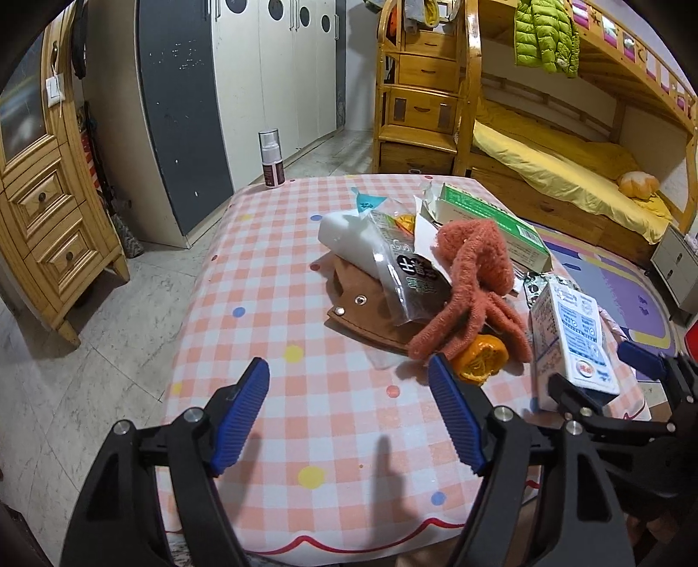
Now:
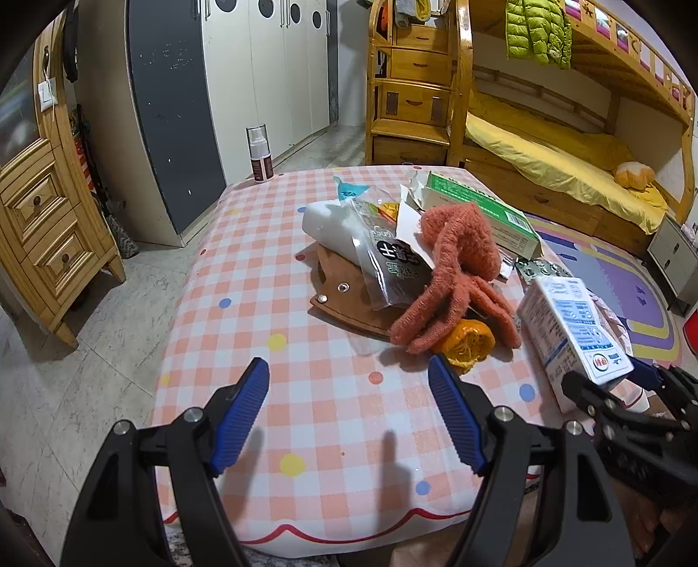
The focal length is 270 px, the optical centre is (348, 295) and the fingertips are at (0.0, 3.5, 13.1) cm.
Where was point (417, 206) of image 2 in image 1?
[431, 218]
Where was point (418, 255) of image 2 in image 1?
[436, 270]
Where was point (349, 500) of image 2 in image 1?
[367, 512]
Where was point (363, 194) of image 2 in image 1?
[380, 206]
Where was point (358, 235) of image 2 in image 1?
[378, 249]
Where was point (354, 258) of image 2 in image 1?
[373, 271]
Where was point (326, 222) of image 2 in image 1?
[344, 233]
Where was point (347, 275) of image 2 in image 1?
[365, 288]
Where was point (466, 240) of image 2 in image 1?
[484, 257]
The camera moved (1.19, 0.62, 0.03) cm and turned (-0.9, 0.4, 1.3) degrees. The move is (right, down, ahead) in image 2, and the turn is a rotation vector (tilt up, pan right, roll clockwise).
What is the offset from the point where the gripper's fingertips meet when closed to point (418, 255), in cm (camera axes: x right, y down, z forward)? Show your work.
Same point in image 1: (436, 270)
Lens distortion: too large to triangulate
Estimated depth ≈ 18.4 cm
Right of the camera = (x − centre x) × depth / focal length = (418 − 348) × 18.4 / 270 = 4.8 cm
Down from the camera = (y − centre y) × depth / focal length = (255 − 295) × 18.4 / 270 = -2.7 cm
Offset = (right, down, depth) − fingertips = (4.8, -2.7, 18.4) − (0.0, 3.5, 13.1) = (4.8, -6.2, 5.3) cm
If I closed now, would that point be between the fingertips? no
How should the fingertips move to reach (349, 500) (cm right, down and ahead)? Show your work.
Same point in image 1: (367, 512)
Lens distortion: too large to triangulate
Estimated depth ≈ 11.7 cm
Right of the camera ≈ 0.1 cm
Down from the camera ≈ 11.4 cm
Offset = (right, down, depth) − fingertips = (0.1, 11.4, 11.7) − (0.0, 3.5, 13.1) = (0.1, 7.9, -1.4) cm
If I closed now, would that point be between the fingertips? no
